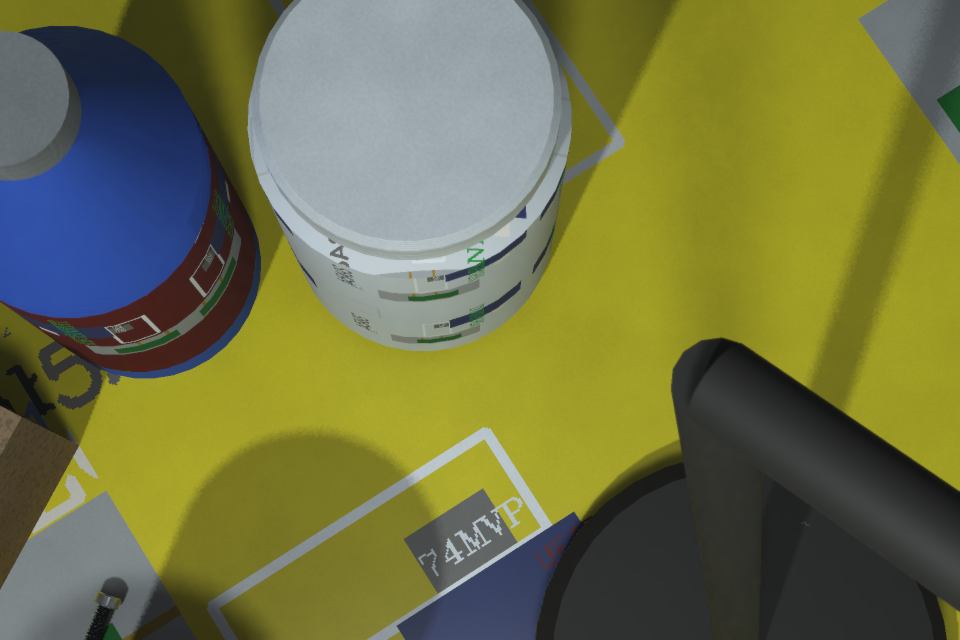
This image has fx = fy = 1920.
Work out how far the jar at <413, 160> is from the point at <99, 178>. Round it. 7 cm.
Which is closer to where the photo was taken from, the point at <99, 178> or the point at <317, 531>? The point at <99, 178>.
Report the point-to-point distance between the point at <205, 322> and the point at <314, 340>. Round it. 5 cm.
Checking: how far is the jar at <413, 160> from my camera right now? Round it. 45 cm.
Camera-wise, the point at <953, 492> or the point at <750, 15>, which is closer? The point at <953, 492>.
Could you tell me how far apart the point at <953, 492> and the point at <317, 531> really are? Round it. 37 cm.
